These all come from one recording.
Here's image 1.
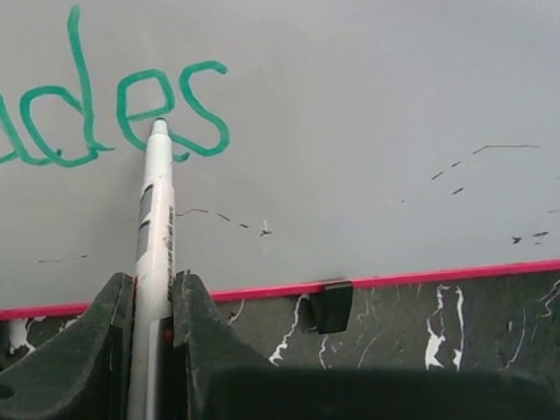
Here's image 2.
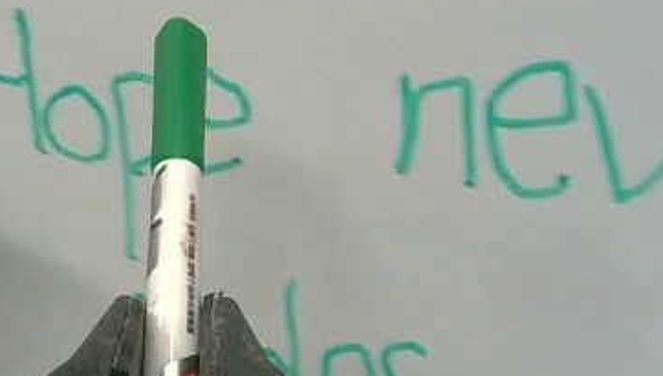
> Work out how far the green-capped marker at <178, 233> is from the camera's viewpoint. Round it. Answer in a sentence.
The green-capped marker at <178, 233> lies at roughly 15 centimetres from the camera.
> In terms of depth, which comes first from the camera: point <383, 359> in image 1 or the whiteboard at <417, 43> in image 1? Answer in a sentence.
Of the two, point <383, 359> in image 1 and the whiteboard at <417, 43> in image 1, the one nearest the camera is the whiteboard at <417, 43> in image 1.
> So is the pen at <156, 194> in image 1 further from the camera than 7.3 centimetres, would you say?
yep
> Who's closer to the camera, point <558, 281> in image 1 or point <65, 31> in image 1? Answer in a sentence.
Measured from the camera, the closer of point <558, 281> in image 1 and point <65, 31> in image 1 is point <65, 31> in image 1.
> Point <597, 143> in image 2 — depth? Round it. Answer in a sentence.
The camera sees point <597, 143> in image 2 at a depth of 23 centimetres.
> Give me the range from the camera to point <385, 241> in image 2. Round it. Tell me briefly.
Point <385, 241> in image 2 sits 25 centimetres from the camera.
